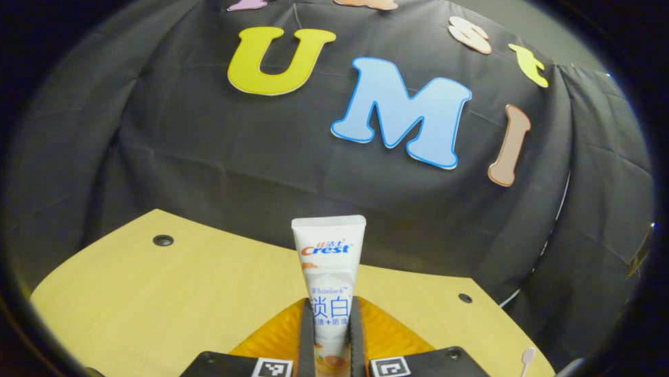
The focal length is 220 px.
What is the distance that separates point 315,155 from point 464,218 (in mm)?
519

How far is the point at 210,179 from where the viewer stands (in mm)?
568

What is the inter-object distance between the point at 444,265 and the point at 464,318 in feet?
0.808

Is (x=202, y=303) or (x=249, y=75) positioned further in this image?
(x=249, y=75)

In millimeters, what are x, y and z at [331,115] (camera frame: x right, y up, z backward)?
(-6, 224, -557)

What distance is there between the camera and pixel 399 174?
0.596 meters

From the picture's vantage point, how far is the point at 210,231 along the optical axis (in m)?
0.558

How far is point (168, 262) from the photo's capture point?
13.55 inches

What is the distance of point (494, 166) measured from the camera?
579 mm

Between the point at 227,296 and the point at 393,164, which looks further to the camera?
the point at 393,164

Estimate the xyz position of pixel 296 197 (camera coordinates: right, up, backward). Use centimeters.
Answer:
(-10.2, -2.6, -58.8)

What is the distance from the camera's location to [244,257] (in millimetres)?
487

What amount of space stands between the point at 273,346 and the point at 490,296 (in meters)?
0.970

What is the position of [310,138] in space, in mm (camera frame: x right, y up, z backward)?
(-63, 151, -570)

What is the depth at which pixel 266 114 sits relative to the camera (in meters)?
0.546

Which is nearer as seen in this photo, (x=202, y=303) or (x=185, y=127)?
(x=202, y=303)

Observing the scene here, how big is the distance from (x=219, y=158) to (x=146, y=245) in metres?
0.341

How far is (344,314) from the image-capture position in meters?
0.104

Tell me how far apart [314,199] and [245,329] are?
0.406m

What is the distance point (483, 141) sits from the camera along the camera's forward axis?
576 millimetres

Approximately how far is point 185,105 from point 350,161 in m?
0.537
